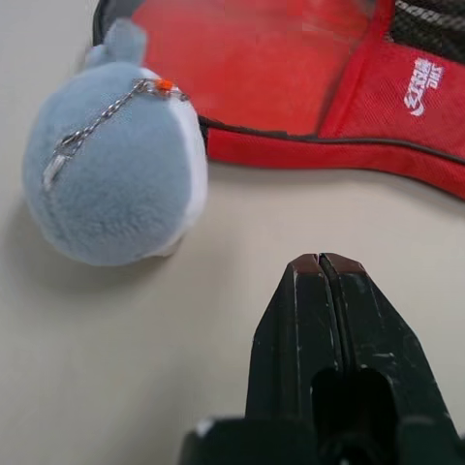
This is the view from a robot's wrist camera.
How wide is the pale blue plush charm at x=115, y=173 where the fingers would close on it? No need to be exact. Just about 0.06 m.
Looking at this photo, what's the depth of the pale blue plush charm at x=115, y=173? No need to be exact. 0.13 m or so.
